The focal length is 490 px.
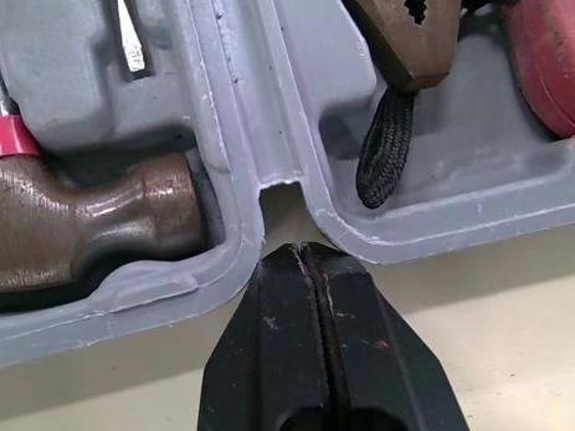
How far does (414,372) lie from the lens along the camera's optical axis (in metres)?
0.063

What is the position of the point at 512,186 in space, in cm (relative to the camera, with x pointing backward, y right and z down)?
(-9.5, 4.3, -0.6)

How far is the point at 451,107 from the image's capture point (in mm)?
111

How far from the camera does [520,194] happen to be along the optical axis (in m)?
0.094

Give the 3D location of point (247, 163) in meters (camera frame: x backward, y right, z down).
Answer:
(-0.094, -0.008, -0.010)

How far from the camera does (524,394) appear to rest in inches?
4.16

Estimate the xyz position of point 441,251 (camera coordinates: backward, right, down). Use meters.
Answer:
(-0.091, 0.028, 0.007)

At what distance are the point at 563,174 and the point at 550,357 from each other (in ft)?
0.132

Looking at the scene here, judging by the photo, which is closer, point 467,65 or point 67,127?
point 67,127

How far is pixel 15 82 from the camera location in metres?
0.089

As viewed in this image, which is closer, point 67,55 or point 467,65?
point 67,55

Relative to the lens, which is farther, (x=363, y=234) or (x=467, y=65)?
(x=467, y=65)

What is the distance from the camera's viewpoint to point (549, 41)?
0.323ft

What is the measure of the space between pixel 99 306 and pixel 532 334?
0.090 metres

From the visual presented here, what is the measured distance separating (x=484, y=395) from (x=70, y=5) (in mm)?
118

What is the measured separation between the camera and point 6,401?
9.9 centimetres

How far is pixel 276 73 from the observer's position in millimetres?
95

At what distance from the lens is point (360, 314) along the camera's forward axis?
72 mm

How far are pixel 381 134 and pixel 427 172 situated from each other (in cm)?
1.7

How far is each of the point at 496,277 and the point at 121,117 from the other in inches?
3.33

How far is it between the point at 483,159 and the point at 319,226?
0.141ft
